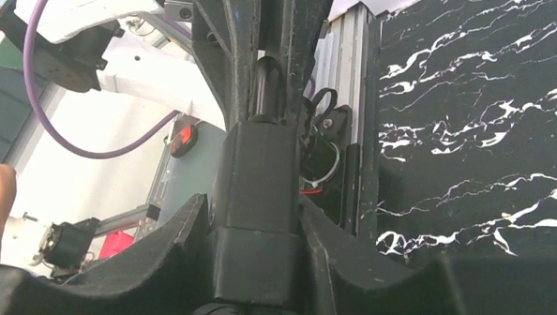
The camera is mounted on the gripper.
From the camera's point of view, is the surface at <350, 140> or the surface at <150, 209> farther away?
The surface at <150, 209>

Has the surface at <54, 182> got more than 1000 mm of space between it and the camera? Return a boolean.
True

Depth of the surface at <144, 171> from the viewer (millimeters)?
Roughly 2466 mm

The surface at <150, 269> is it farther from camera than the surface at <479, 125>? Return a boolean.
False

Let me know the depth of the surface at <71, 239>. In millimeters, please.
Roughly 1000 mm

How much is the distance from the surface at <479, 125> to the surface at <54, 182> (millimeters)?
Roughly 2189 mm

